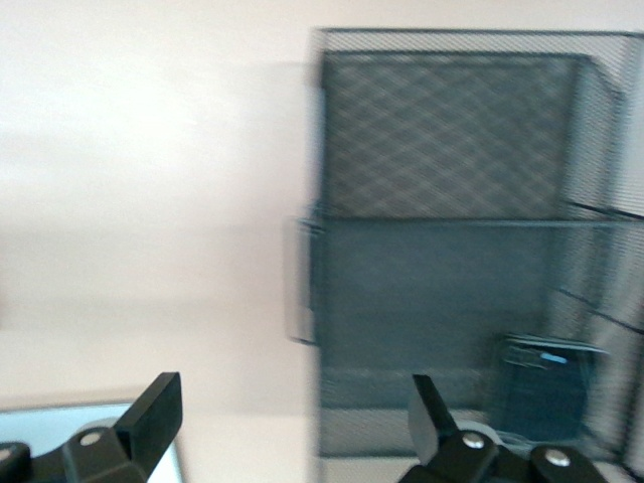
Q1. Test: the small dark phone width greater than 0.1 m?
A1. No.

